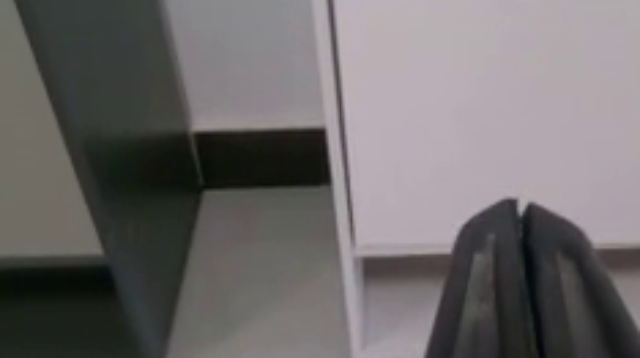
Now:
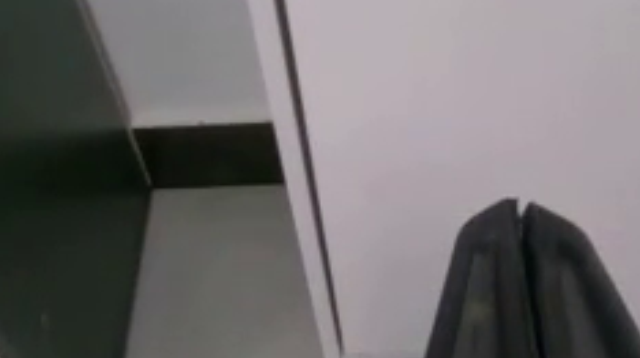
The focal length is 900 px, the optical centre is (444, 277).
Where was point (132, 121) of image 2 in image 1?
[193, 125]
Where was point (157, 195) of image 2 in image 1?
[206, 194]
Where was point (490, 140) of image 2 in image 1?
[458, 44]
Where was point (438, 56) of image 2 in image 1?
out of view
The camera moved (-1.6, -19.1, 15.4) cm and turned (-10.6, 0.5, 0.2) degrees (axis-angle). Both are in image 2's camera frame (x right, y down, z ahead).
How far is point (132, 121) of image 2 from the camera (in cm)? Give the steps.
In image 1: (193, 125)
Lens distortion: small
Without the rotation = (193, 125) rotated by (10.6, -0.5, -0.2) degrees = (171, -54)
Parallax in y = -54 - 121 = -175 px
Pixels from centre = -54 - 277 = -331 px
Depth = (focal length * move down - pixels from centre * move ahead) / parallax = (900 * (-19.1) - (-331) * 15.4) / (-175) = (-17190 - (-5097.4)) / (-175) = -12092.6 / (-175) = 69.1 cm
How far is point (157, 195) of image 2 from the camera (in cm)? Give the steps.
In image 1: (206, 194)
Lens distortion: small
Without the rotation = (206, 194) rotated by (10.6, -0.5, -0.2) degrees = (188, 22)
Parallax in y = 22 - 195 = -173 px
Pixels from centre = 22 - 277 = -255 px
Depth = (focal length * move down - pixels from centre * move ahead) / parallax = (900 * (-19.1) - (-255) * 15.4) / (-173) = (-17190 - (-3927)) / (-173) = -13263 / (-173) = 76.7 cm
